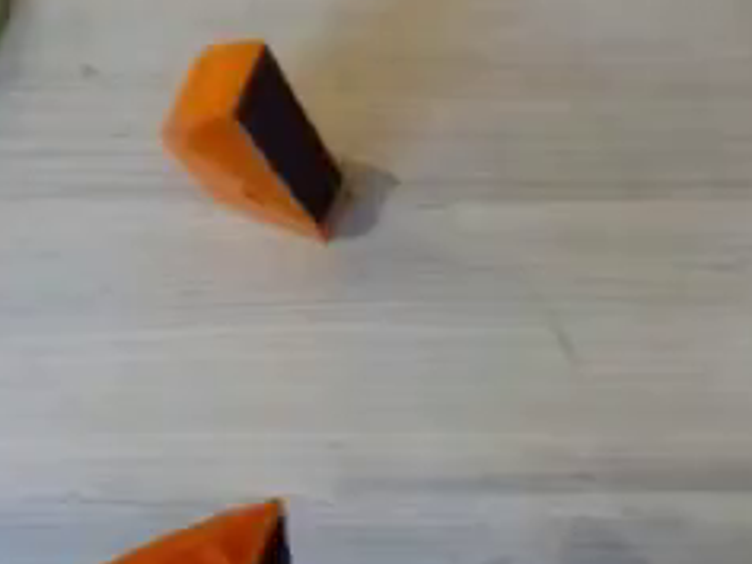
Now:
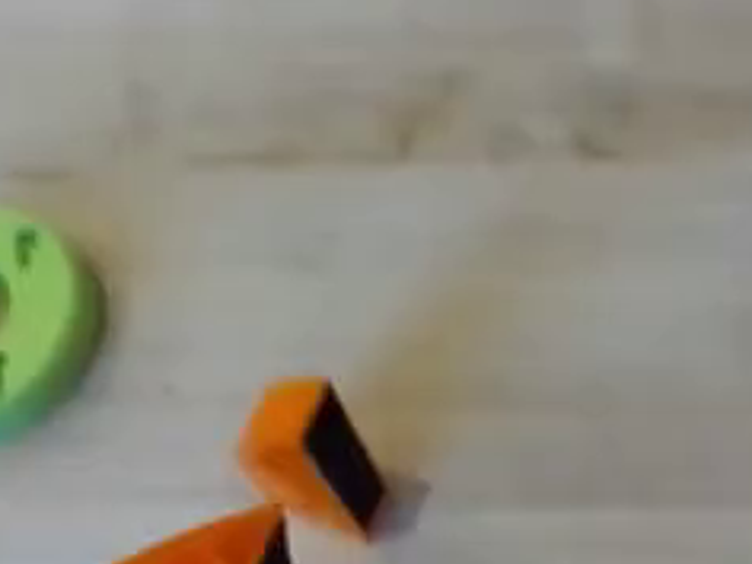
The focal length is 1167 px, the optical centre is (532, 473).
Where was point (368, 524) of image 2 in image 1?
[323, 219]
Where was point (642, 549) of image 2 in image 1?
[634, 250]
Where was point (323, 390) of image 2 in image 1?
[260, 58]
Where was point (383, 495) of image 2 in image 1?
[340, 187]
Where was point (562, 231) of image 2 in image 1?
out of view
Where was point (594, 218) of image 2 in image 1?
out of view
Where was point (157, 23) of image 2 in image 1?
out of view
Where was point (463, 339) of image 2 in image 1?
[428, 5]
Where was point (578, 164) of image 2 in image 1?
out of view
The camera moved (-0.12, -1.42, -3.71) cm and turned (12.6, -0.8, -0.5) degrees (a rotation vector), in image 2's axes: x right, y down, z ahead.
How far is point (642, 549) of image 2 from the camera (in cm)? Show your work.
Match in image 1: (634, 250)
Lens distortion: small
With the camera's turn undone = (634, 250) rotated by (-12.6, 0.8, 0.5) degrees = (649, 510)
Parallax in y = 510 − 549 = -39 px
Pixels from centre = 510 − 473 = 37 px
Depth = (focal length × move down − pixels from centre × move ahead) / parallax = (1167 × (-1.42) − 37 × (-3.71)) / (-39) = (-1657.14 − (-137.27)) / (-39) = -1519.87 / (-39) = 39.0 cm
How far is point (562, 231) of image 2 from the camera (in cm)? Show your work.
Match in image 1: out of view, so can't triangulate
Depth by eye ≈ 43.7 cm
